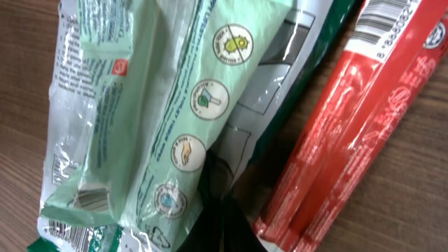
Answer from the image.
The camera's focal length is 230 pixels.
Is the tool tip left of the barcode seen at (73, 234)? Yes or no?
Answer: No
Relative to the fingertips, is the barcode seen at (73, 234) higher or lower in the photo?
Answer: In the photo, the barcode seen at (73, 234) appears lower than the fingertips.
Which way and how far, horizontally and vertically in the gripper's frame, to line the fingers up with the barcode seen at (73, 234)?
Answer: Move the gripper 10 cm to the left and 6 cm down.
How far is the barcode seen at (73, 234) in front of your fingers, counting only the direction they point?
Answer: Around 3 cm to go.
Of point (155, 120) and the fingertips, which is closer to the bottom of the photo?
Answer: The fingertips are nearer the bottom of the photo than point (155, 120).
